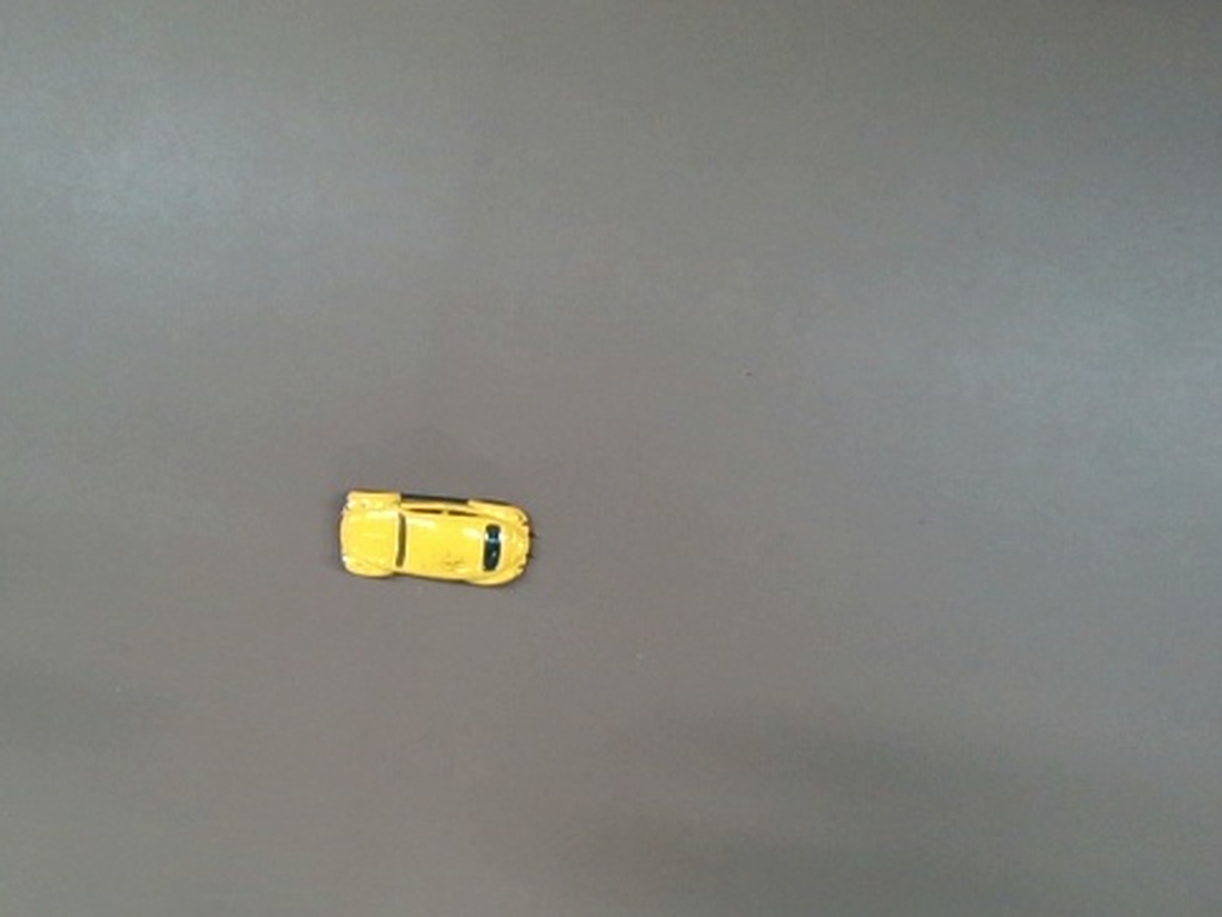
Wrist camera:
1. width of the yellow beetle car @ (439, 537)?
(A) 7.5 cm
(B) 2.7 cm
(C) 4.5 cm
C
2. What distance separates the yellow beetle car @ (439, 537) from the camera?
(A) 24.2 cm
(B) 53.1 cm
B
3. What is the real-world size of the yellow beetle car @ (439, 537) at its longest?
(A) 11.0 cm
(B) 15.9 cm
A
